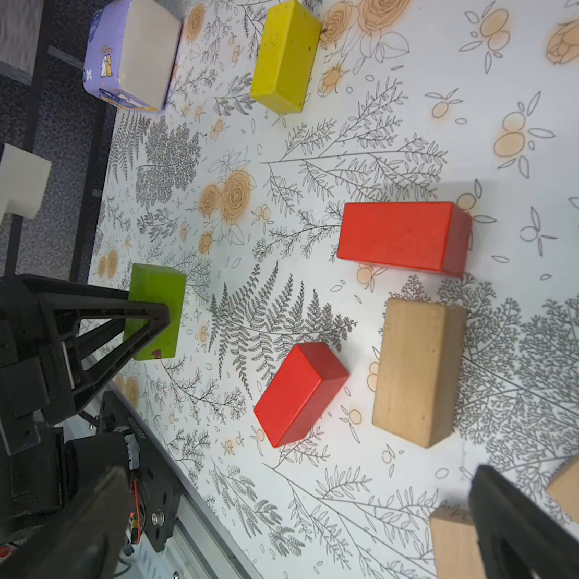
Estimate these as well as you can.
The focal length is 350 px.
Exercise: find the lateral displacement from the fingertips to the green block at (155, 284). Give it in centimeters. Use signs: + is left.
9.7
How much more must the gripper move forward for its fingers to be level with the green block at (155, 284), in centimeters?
15.3
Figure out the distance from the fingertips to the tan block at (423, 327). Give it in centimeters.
9.2
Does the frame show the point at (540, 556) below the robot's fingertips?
yes
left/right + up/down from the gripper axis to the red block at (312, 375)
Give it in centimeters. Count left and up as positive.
(-0.9, -4.5)
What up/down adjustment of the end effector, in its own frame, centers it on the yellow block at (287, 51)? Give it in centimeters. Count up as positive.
11.5
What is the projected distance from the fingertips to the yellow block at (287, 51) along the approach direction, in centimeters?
22.2
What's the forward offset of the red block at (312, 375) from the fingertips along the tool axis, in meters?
0.095
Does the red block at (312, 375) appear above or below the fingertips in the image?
above
